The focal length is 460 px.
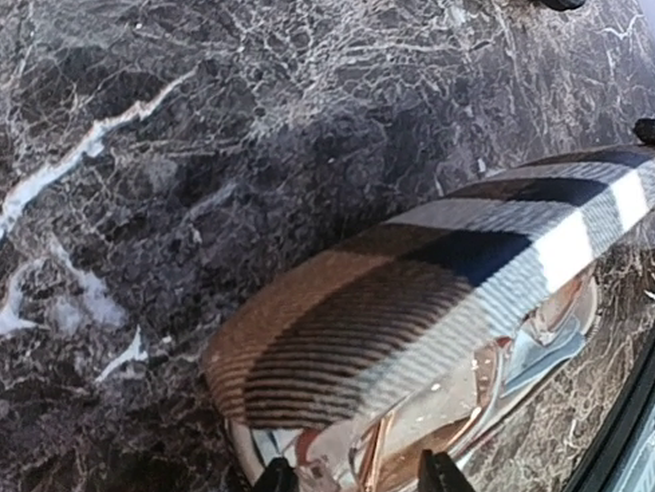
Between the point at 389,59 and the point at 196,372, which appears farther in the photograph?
the point at 389,59

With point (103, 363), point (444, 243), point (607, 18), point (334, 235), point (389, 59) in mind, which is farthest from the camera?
point (607, 18)

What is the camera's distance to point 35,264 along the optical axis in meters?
0.097

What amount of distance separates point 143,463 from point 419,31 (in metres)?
0.186

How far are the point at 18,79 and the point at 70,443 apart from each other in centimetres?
9.3

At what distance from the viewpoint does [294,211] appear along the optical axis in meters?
0.137

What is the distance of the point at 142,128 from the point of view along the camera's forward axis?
115mm

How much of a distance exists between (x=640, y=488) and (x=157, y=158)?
0.376m

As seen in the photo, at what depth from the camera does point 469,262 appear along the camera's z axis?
0.073 m

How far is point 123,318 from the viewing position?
108 mm

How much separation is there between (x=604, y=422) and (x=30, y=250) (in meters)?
0.295

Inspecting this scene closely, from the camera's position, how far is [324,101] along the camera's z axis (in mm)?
148

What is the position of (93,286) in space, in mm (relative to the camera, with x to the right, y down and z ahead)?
(-58, 10, 104)

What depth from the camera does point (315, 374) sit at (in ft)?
0.224

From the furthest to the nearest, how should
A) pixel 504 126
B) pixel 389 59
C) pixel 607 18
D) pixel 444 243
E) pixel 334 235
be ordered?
pixel 607 18, pixel 504 126, pixel 389 59, pixel 334 235, pixel 444 243

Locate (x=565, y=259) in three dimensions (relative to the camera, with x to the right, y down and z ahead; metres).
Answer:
(0.044, 0.003, 0.077)

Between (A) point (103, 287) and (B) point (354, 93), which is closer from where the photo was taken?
(A) point (103, 287)

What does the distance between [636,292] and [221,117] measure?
0.295m

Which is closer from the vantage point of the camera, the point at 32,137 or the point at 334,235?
the point at 32,137

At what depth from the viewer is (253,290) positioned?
12.7 centimetres

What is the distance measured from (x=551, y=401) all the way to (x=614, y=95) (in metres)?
0.242

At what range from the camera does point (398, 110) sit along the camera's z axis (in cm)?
16.5

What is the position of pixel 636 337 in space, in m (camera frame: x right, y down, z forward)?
(0.214, 0.066, 0.266)
